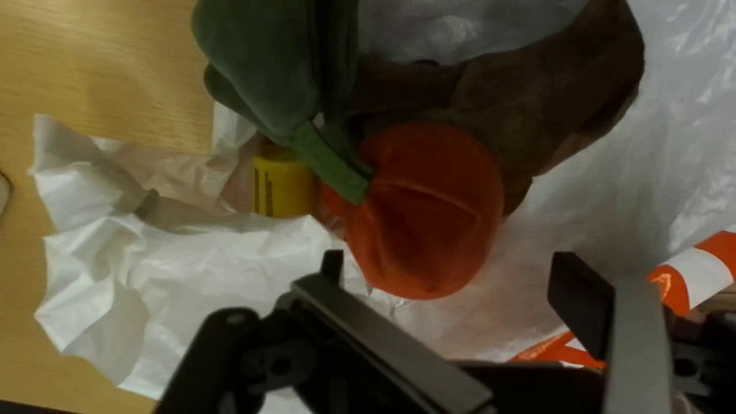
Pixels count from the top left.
**Question:** At what distance from the camera does the point at (511, 31) appear in centimeters?
**Answer:** approximately 23.0 cm

**Question:** Report the depth value at the point at (487, 80). Give it in centimeters.
**Answer:** approximately 20.5 cm

**Question:** I'd like the distance from the camera to the point at (40, 288). Give it in centimeters.
**Answer:** approximately 40.6 cm

**Question:** Assess if the point at (76, 364) is at a larger distance from the camera than the point at (493, 20). Write 1 for yes and 0 for no.
**Answer:** 1

**Question:** Estimate the distance that separates the point at (487, 80) and the point at (76, 364). Give it in centimeters.
**Answer:** approximately 52.9 cm

**Question:** Could you estimate how far the point at (499, 100) is from the camera in centimeters?
**Answer:** approximately 20.4 cm

**Question:** From where this photo was taken, how far away is the point at (51, 95) in centimeters?
**Answer:** approximately 28.9 cm

**Question:** What's the 3D distance the point at (51, 95) to the point at (40, 288) in centimeters?
**Answer:** approximately 21.7 cm

